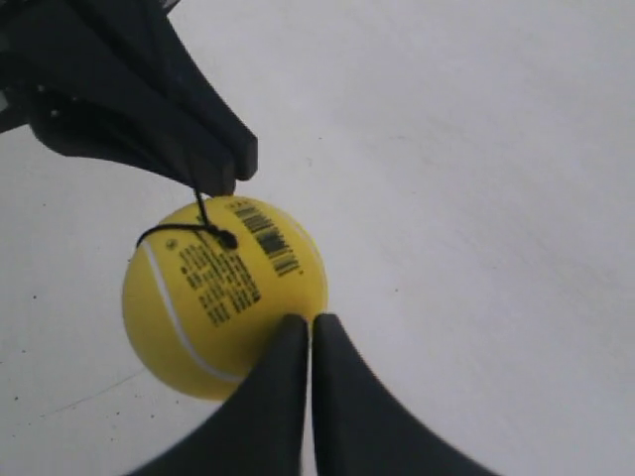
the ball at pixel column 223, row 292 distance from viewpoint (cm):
11.1
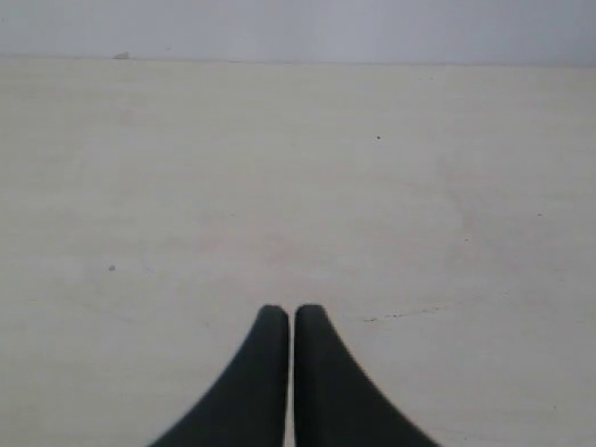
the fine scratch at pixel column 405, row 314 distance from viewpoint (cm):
34.9
